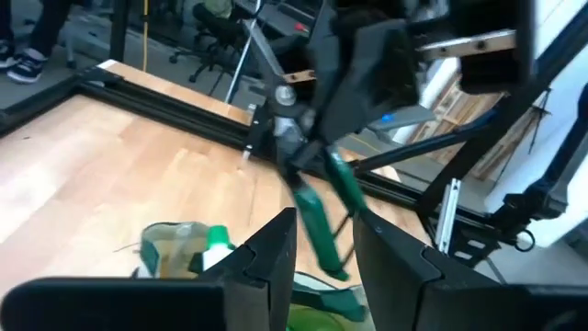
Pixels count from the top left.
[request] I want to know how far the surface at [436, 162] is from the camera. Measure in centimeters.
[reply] Around 359.5 cm.
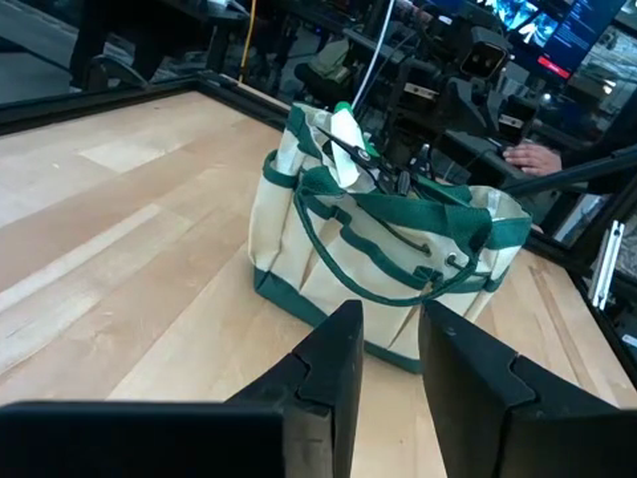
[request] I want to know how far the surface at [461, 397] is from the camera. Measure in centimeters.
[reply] Around 7.4 cm.
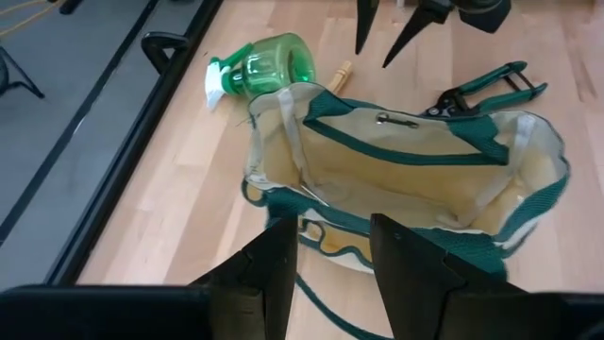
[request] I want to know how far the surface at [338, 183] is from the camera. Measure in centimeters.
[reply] Around 34.1 cm.
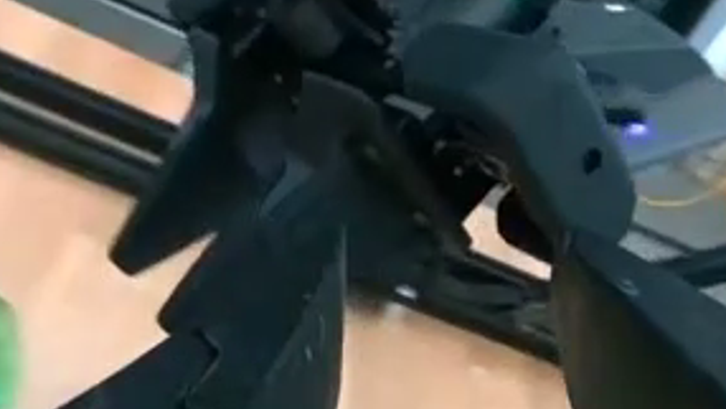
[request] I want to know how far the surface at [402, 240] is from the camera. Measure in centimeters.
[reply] Around 22.5 cm.
